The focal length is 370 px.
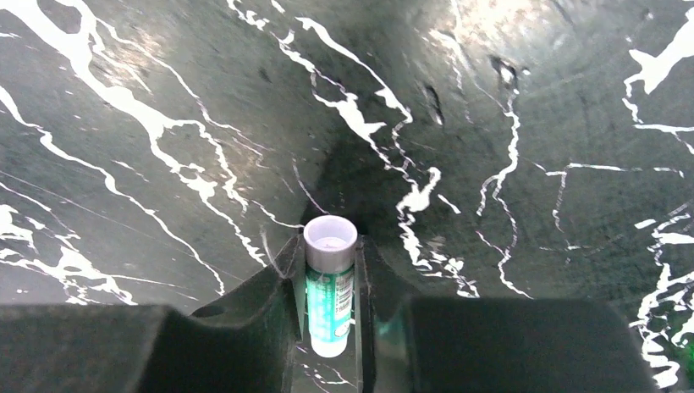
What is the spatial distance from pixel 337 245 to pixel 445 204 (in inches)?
1.72

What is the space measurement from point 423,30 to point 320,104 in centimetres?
3.7

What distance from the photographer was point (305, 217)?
0.480 ft

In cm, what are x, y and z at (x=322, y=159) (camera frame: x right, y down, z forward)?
(-0.8, -1.3, 12.9)

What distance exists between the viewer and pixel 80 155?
0.136 meters

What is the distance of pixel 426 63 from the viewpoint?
0.107 metres

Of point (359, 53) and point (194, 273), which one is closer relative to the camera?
point (359, 53)

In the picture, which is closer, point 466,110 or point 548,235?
point 466,110

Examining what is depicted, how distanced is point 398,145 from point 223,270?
0.102m

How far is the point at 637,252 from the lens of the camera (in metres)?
0.145

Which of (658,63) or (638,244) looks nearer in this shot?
(658,63)

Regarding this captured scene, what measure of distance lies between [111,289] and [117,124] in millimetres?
100

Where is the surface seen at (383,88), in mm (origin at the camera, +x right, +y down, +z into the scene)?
(11, -33, 112)

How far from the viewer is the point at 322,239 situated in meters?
0.133

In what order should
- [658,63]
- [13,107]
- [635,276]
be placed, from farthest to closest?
[635,276], [13,107], [658,63]

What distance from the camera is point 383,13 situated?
0.100 m

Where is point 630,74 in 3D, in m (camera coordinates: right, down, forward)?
(0.082, -0.035, 0.104)

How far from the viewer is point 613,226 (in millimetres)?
138

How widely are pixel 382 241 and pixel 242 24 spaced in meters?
0.093

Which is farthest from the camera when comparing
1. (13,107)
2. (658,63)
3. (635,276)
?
(635,276)

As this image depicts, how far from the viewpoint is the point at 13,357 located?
3.0cm

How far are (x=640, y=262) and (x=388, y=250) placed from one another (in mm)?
104

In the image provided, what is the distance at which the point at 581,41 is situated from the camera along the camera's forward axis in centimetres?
10.0
